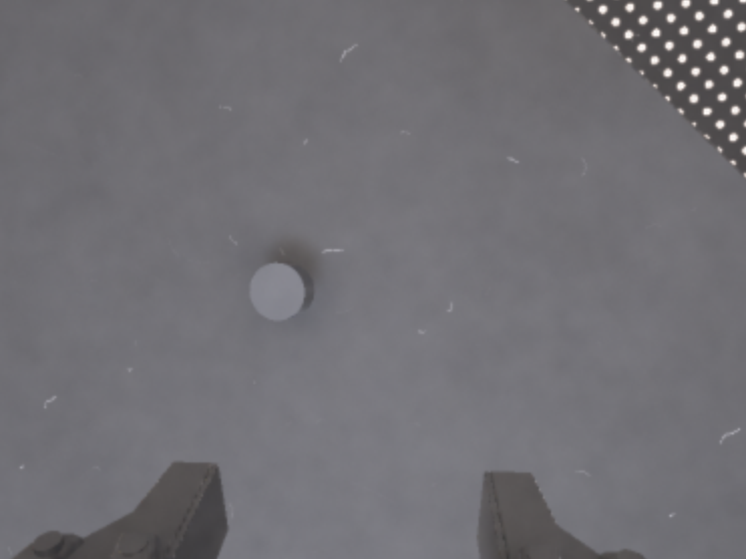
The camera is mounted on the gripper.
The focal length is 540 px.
Does the hand's line of travel pass the surface at 469,368 at a distance of 0.046 metres or less?
(a) Yes
(b) No
Answer: b
How do I get my jaws over to the surface at 578,37? Need all three directions.
(a) 0.107 metres to the left; 0.106 metres down; 0.251 metres forward
(b) 0.107 metres to the left; 0.106 metres up; 0.251 metres forward
(c) 0.107 metres to the right; 0.106 metres down; 0.251 metres forward
(d) 0.107 metres to the right; 0.106 metres up; 0.251 metres forward
Answer: d
If I wanted my jaws lined up with the cap, how far would I slide sideways?
(a) 0.063 metres to the right
(b) 0.063 metres to the left
Answer: b
In the gripper's own frame, what is the left/right and up/down move toward the surface at 564,218?
(a) 0.104 metres to the left; 0.011 metres up
(b) 0.104 metres to the right; 0.011 metres up
Answer: b
how far forward must the claw go to be level with the surface at 469,368
(a) 0.376 metres
(b) 0.199 metres
Answer: b
